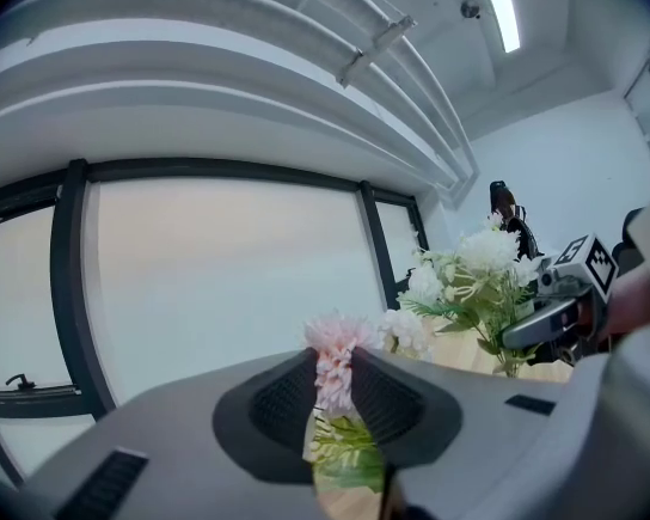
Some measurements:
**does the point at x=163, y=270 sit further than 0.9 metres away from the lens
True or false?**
false

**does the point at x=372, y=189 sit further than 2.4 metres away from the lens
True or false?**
false

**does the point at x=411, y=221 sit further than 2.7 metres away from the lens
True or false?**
false

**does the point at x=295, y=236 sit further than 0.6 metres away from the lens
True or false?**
true

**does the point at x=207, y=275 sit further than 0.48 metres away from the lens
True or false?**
true

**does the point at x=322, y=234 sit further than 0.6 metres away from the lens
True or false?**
true

